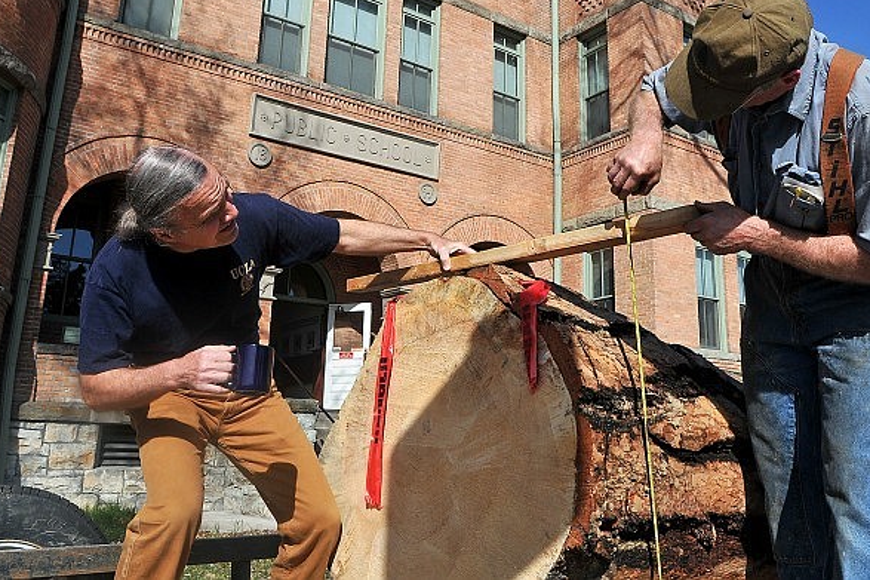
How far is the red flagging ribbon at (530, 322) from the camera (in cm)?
266.0
